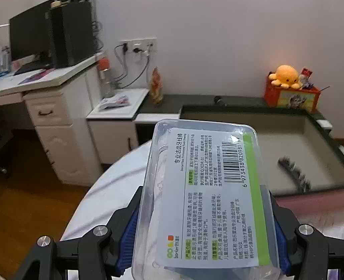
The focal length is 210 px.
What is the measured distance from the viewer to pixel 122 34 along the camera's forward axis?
1.210 meters

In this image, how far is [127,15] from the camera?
1.132m

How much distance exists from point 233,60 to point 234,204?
1.310 metres

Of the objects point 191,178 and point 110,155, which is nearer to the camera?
point 191,178

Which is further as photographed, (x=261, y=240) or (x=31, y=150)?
(x=31, y=150)

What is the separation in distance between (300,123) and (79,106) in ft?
3.497

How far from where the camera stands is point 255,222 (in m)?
0.074

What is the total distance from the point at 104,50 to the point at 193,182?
4.727ft

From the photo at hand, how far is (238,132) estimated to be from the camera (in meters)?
0.107

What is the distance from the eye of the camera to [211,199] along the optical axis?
83mm

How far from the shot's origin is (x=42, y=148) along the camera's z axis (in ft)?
5.443

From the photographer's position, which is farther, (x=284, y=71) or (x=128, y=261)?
(x=284, y=71)

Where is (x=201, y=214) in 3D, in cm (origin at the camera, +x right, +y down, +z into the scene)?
(1.1, 3.0, 7.9)

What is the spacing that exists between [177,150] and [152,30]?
1.288 metres

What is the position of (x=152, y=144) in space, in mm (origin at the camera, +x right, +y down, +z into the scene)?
(-10, 2, 106)

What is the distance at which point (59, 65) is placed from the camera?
3.336 feet

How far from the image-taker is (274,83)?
106.9 centimetres
